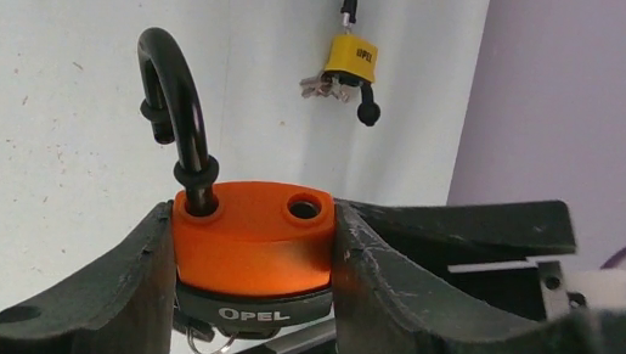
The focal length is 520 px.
Prompt: How far from the camera would you say pixel (135,39) is (cm)? Round it. Format: JSON
Response: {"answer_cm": 33}

Prompt: I'd like to know how much farther pixel (551,135) is than pixel (317,201) from where the camera is. [cm] Round it. Format: JSON
Response: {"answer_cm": 58}

Prompt: Estimate the distance from the camera to pixel (281,4). [cm] Round it. Format: JSON
Response: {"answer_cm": 42}

Prompt: From this vantage point, how far off is pixel (598,209) (cm)? Round it. Format: JSON
Response: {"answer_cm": 69}

Prompt: So how far away from us is pixel (216,215) in this picture (cm)? Round it. Format: JSON
Response: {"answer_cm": 13}

